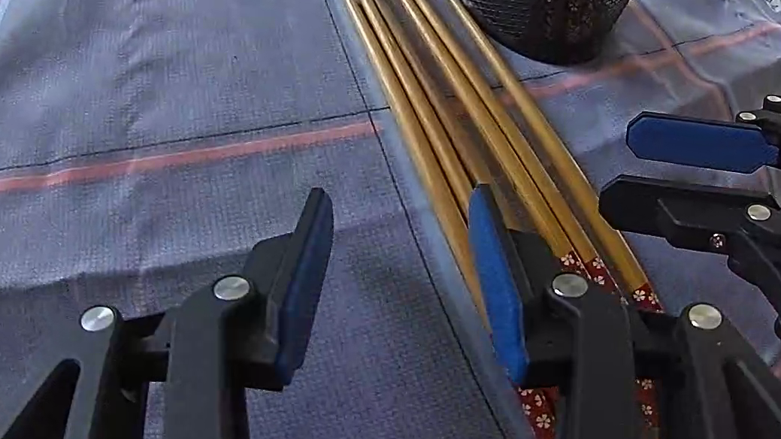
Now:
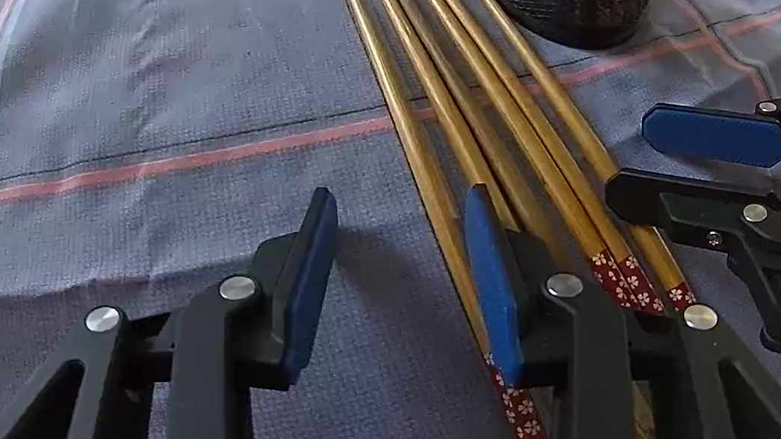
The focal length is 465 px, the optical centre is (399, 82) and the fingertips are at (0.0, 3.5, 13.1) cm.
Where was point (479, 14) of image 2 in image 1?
[455, 29]
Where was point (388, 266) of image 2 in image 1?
[370, 263]
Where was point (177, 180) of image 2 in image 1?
[166, 176]
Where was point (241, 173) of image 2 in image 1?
[229, 171]
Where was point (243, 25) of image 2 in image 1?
[229, 30]
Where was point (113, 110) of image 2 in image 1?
[101, 107]
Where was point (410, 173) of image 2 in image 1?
[390, 176]
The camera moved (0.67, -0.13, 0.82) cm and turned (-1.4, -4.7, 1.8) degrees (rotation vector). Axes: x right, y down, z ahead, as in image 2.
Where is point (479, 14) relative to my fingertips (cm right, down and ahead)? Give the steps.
In image 1: (455, 29)
Lens distortion: small
With the camera's turn undone = (455, 29) rotated by (1.4, 4.7, -1.8) degrees = (492, 14)
Parallax in x = 492 - 479 = 13 px
Pixels from centre = 492 - 399 = 93 px
Depth = (focal length * move right - pixels from centre * move ahead) / parallax = (465 * 0.67 - 93 * 0.82) / 13 = (311.55 - 76.26) / 13 = 235.29 / 13 = 18.1 cm
Right of the camera = (x - centre x) * depth / focal length = (479 - 399) * 18.1 / 465 = 3.1 cm
Down from the camera = (y - centre y) * depth / focal length = (14 - 82) * 18.1 / 465 = -2.6 cm
From the fingertips = (right, down, depth) - fingertips = (3.1, -2.6, 18.1) - (0.0, 3.5, 13.1) = (3.1, -6.1, 5.0) cm
Would the fingertips close on that exact spot? no
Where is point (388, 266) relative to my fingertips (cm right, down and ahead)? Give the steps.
In image 1: (370, 263)
Lens distortion: small
With the camera's turn undone = (370, 263) rotated by (1.4, 4.7, -1.8) degrees = (414, 250)
Parallax in x = 414 - 388 = 26 px
Pixels from centre = 414 - 399 = 15 px
Depth = (focal length * move right - pixels from centre * move ahead) / parallax = (465 * 0.67 - 15 * 0.82) / 26 = (311.55 - 12.3) / 26 = 299.25 / 26 = 11.5 cm
Right of the camera ≈ -0.3 cm
Down from the camera ≈ 4.8 cm
From the fingertips = (right, down, depth) - fingertips = (-0.3, 4.8, 11.5) - (0.0, 3.5, 13.1) = (-0.3, 1.3, -1.6) cm
Would the fingertips close on that exact spot? yes
